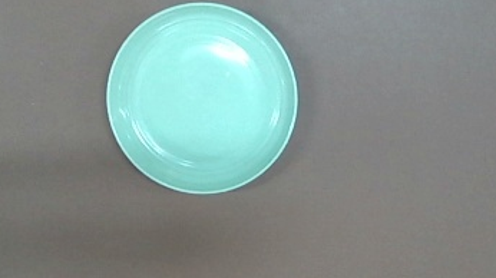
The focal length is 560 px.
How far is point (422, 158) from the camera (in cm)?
60.4
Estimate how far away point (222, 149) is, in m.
0.604
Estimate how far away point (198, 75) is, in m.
0.593
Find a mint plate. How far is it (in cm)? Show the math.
Position in the image: (201, 101)
Opposite edges: (106, 98), (297, 98)
Size in pixels = 297 - 106 = 191 px
Real size ≈ 19.8 cm
Depth = focal length · real size / size in pixels = 560 · 19.8 / 191 = 58.1 cm
